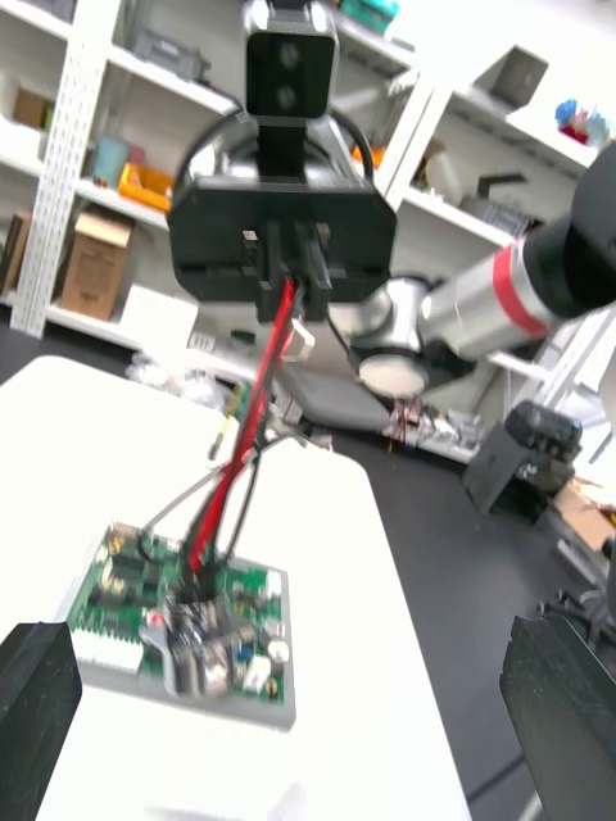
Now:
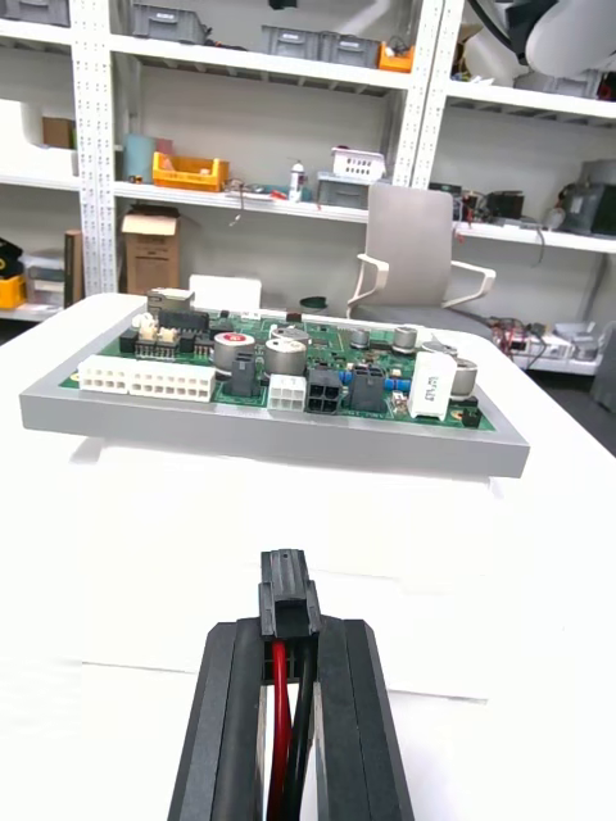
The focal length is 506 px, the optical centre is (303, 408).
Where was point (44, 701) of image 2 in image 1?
out of view
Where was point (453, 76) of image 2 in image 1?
[412, 183]
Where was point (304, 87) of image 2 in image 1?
hidden
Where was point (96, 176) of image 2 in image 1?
[62, 168]
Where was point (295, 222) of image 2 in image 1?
hidden
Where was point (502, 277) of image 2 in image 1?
hidden
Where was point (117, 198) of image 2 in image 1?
[77, 195]
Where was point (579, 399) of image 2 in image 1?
[451, 481]
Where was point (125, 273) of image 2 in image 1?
[66, 265]
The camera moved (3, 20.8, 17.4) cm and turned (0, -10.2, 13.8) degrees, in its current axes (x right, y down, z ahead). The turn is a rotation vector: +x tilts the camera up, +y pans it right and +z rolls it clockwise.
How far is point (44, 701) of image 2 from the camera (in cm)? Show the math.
Same point in image 1: out of view, so can't triangulate
Depth by eye ~ 22.2 cm
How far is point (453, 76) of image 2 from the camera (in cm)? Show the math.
Same point in image 1: (412, 183)
Lens distortion: too large to triangulate
Depth by eye ~ 231.9 cm
